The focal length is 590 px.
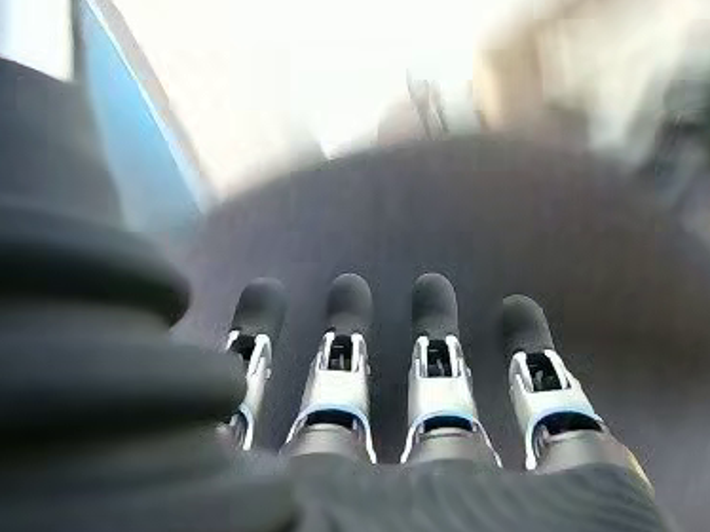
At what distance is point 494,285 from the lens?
77.7 cm

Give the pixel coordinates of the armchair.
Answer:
(564,240)

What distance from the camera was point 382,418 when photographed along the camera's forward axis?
83.2cm

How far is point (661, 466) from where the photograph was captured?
0.597 m

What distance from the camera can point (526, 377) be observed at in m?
0.115
